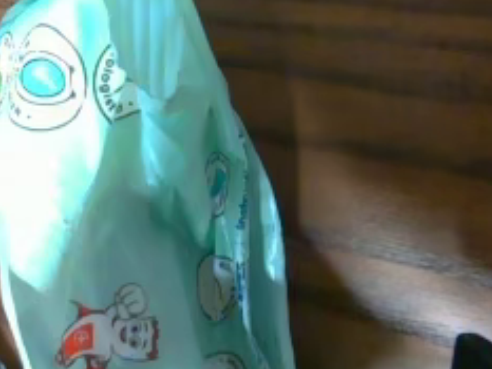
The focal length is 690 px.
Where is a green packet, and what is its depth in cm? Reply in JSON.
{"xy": [121, 180], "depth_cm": 9.4}
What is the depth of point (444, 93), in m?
0.11
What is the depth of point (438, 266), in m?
0.12
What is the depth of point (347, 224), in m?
0.12
